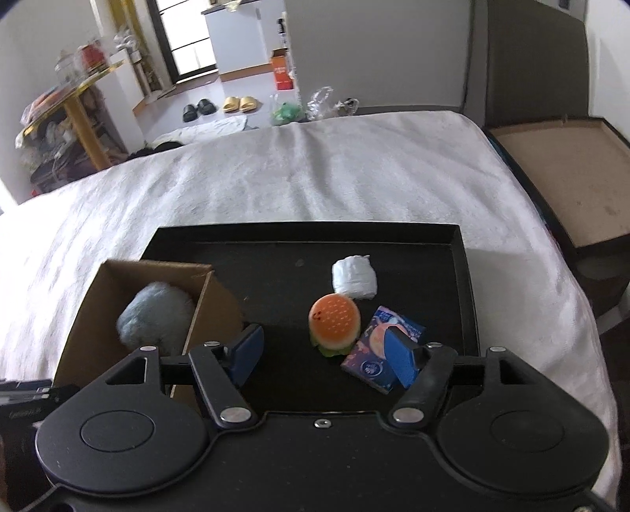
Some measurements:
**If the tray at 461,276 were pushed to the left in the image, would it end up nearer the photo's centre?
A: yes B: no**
A: yes

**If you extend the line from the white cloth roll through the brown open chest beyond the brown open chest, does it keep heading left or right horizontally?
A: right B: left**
A: right

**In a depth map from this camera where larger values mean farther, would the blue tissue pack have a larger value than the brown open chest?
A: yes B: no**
B: no

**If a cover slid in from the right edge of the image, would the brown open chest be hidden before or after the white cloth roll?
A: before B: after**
A: before

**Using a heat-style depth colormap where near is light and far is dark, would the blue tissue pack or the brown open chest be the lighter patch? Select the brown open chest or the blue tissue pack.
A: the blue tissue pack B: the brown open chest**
A: the blue tissue pack

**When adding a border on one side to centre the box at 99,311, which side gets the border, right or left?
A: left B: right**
A: left

